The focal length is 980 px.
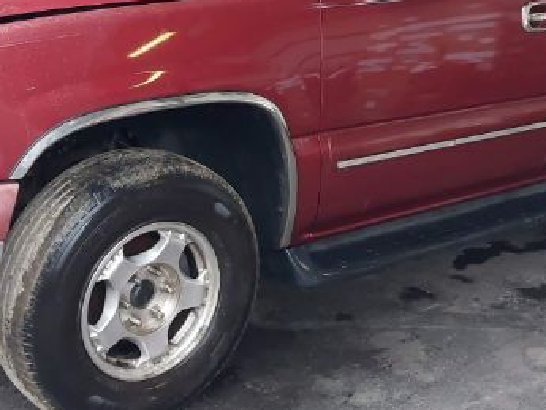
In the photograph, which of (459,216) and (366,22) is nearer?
(366,22)

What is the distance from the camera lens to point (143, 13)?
2564 mm

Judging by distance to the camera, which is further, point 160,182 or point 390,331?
point 390,331

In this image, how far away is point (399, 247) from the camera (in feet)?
10.9

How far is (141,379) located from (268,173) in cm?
72

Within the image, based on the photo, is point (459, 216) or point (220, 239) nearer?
point (220, 239)

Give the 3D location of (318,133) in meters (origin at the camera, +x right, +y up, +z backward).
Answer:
(0.14, 0.22, -3.02)

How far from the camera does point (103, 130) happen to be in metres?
2.72

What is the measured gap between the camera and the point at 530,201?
3900mm

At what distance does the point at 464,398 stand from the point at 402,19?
1.24 metres

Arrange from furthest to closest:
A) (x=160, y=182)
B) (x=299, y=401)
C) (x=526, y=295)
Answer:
(x=526, y=295) → (x=299, y=401) → (x=160, y=182)

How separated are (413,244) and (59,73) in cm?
147

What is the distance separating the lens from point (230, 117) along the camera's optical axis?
2.98 m

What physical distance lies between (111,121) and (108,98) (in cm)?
10

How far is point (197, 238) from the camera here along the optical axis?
2830mm

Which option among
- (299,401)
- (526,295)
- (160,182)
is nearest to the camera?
(160,182)

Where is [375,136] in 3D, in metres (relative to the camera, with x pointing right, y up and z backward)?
(0.33, 0.22, -3.18)

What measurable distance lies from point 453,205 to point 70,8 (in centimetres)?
176

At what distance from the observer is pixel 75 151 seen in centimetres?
277

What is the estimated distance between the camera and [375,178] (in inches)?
128

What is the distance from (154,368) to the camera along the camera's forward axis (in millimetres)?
2879

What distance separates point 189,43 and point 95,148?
44 cm

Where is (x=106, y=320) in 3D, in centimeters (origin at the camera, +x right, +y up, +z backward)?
(-46, -32, -274)
